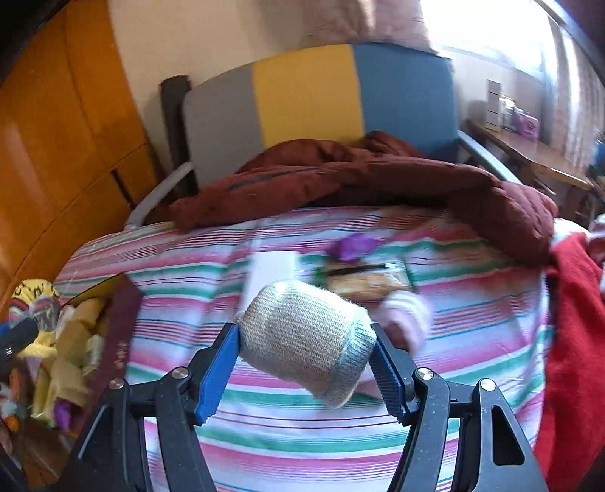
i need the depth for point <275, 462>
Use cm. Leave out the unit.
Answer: 14.5
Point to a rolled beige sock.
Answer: <306, 337>
